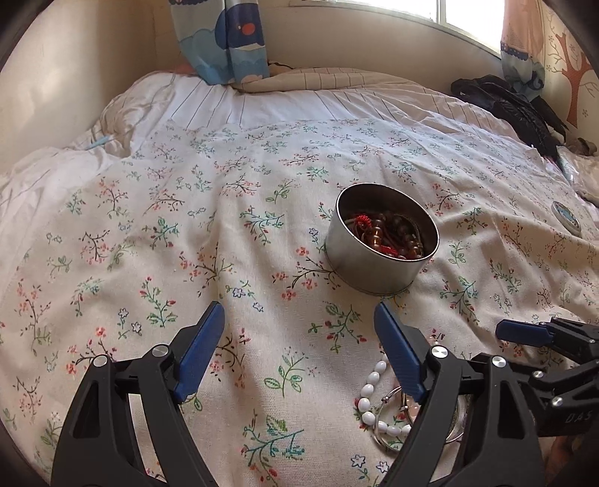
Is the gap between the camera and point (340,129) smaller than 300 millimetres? no
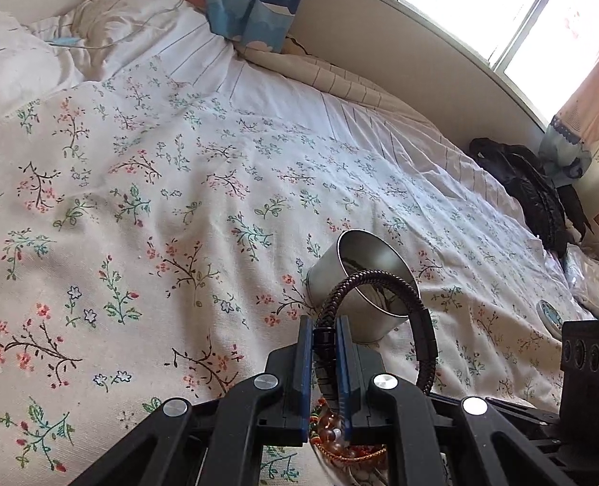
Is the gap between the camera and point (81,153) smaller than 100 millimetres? no
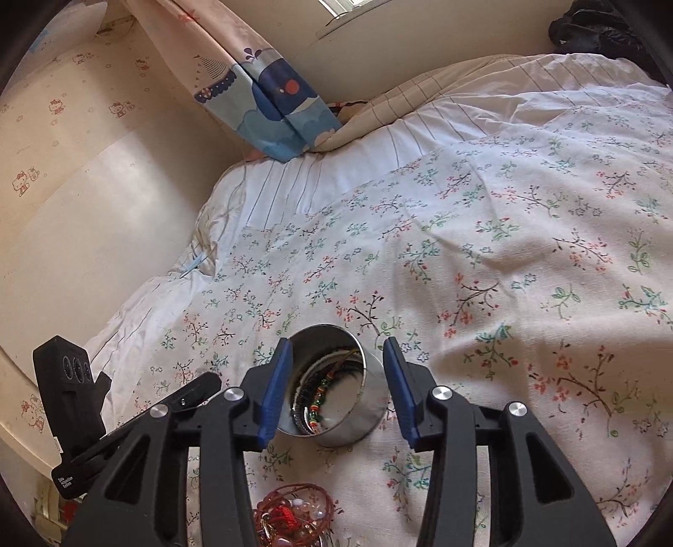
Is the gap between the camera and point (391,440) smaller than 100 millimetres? no
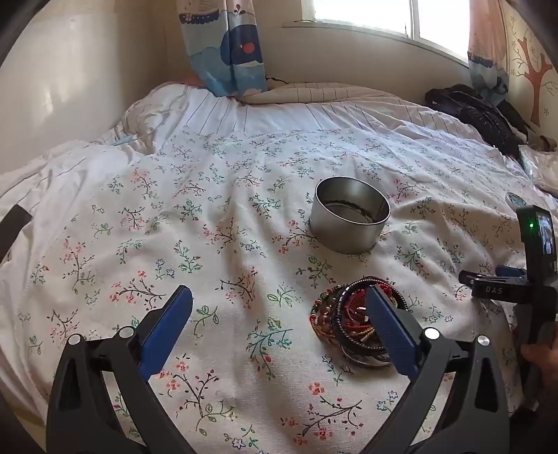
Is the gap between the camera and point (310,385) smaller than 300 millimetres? yes
